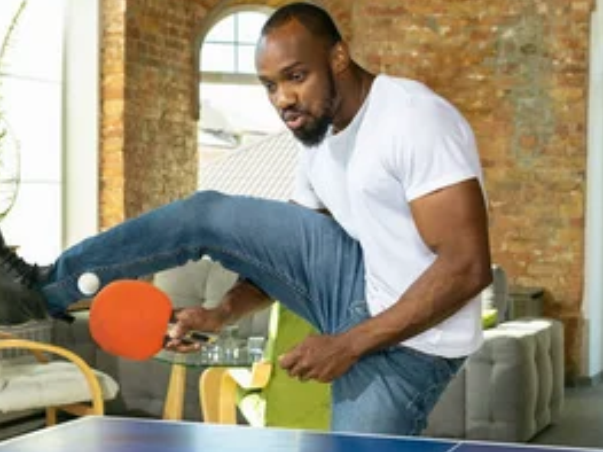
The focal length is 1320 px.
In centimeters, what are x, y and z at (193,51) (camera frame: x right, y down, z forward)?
(-80, -129, 983)

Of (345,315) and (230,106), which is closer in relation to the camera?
(345,315)

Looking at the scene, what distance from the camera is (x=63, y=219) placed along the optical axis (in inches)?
364

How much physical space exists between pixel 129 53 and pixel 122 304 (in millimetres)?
6327

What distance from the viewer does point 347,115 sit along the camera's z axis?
2.82 meters

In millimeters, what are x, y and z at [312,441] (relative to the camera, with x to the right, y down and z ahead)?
(23, 436, 2666)

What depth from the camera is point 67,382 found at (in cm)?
613

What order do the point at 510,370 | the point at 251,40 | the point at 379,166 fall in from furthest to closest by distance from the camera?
the point at 251,40
the point at 510,370
the point at 379,166

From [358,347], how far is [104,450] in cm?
54

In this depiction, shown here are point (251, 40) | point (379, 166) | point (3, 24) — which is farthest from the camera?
point (251, 40)

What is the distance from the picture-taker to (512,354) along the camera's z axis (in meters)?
6.71

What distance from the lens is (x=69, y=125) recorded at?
9.20 m

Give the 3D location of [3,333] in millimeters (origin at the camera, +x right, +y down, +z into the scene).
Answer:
(-1559, 565, 6953)

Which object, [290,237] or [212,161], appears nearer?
[290,237]

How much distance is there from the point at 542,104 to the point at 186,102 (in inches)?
104

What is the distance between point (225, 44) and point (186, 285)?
3.28 m

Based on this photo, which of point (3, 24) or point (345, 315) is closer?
point (345, 315)

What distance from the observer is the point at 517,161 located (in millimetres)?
9942

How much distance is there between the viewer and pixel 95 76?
9.05 m

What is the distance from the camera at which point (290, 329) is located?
4.60 metres

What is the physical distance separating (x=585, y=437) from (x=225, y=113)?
5.11 meters

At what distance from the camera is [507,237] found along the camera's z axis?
32.8 ft

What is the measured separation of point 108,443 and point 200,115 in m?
7.86
